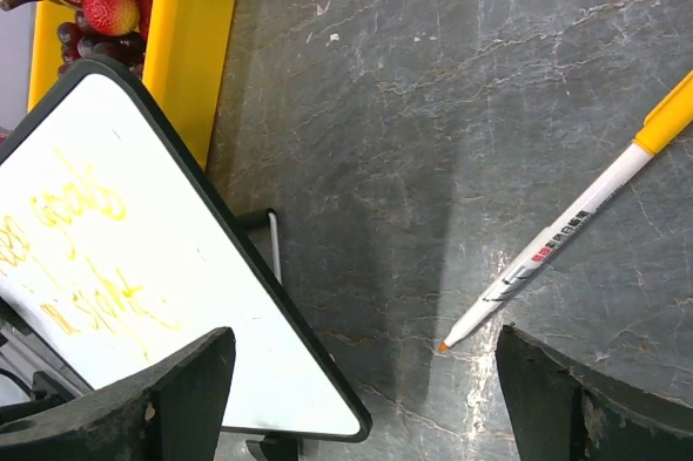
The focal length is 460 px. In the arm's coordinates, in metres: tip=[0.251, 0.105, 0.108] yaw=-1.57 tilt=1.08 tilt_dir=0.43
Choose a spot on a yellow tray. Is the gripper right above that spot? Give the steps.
Yellow tray: pixel (189, 29)
Going straight down, the gripper lands at: (482, 325)
Offset right in the picture ≈ -0.197 m
Offset up in the picture ≈ 0.205 m
Picture right, in the arm's axes = (cos(yaw), sin(yaw)) = (cos(-1.57), sin(-1.57)) = (0.001, -1.000)
Picture up, in the arm's axes = (-sin(yaw), cos(yaw)) = (1.000, 0.001)
Move = offset right · picture right + offset up · picture up = -0.197 · (0.001, -1.000) + 0.205 · (1.000, 0.001) = (0.205, 0.197) m
Target = tip + move = (0.251, 0.105) + (0.205, 0.197) = (0.456, 0.302) m
Distance to move = √(0.205² + 0.197²) = 0.284 m
Lined up (within 0.02 m)? 0.284 ≥ 0.02, so no
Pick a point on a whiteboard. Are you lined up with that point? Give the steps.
Whiteboard: pixel (119, 264)
Going straight down, the gripper lands at: (482, 325)
Offset right in the picture ≈ -0.159 m
Offset up in the picture ≈ 0.033 m
Picture right, in the arm's axes = (cos(yaw), sin(yaw)) = (cos(-1.57), sin(-1.57)) = (0.001, -1.000)
Picture up, in the arm's axes = (-sin(yaw), cos(yaw)) = (1.000, 0.001)
Move = offset right · picture right + offset up · picture up = -0.159 · (0.001, -1.000) + 0.033 · (1.000, 0.001) = (0.033, 0.159) m
Target = tip + move = (0.251, 0.105) + (0.033, 0.159) = (0.284, 0.264) m
Distance to move = √(0.033² + 0.159²) = 0.162 m
Lined up (within 0.02 m)? 0.162 ≥ 0.02, so no
